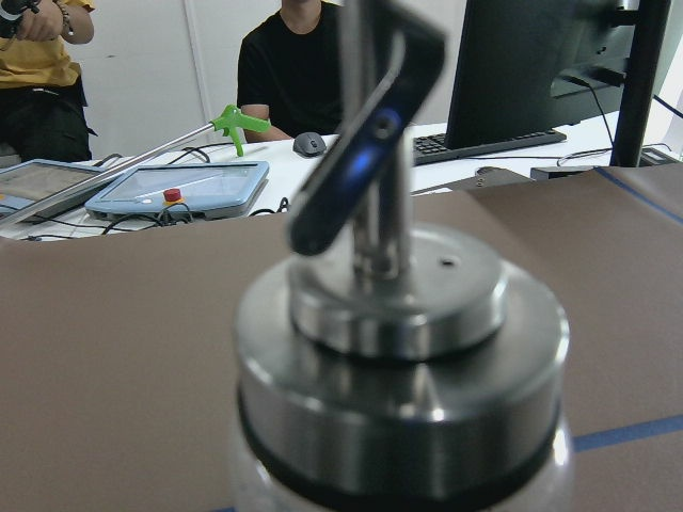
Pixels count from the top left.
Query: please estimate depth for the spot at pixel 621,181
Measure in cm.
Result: approximately 65.0 centimetres
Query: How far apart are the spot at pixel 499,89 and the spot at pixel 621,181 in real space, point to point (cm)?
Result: approximately 20.2 centimetres
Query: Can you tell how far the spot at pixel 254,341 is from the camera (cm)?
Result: approximately 13.8 centimetres
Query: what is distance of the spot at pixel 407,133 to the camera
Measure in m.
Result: approximately 0.121 metres
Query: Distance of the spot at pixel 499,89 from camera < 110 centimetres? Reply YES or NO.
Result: YES
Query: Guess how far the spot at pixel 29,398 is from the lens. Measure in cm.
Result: approximately 36.0 centimetres
